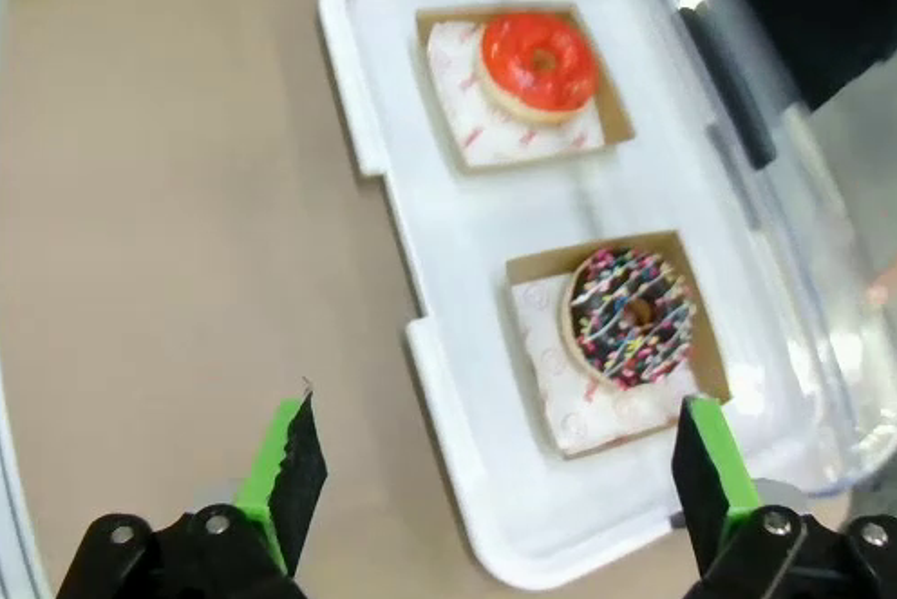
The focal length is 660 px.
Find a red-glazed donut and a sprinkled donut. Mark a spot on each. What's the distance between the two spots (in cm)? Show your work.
Red-glazed donut: pixel (538, 62), depth ≈ 47.4 cm
Sprinkled donut: pixel (630, 308), depth ≈ 41.6 cm
Offset in the image plane ≈ 18.3 cm
Depth offset = 47.4 − 41.6 = 5.8 cm
Straight-line distance = √(offset in the image plane² + depth offset²) = √(18.3² + 5.8²) = 19.2 cm
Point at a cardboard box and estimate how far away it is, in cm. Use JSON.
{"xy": [492, 125], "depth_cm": 46.4}
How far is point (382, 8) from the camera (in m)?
0.472
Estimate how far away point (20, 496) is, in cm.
40.2
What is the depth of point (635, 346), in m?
0.408
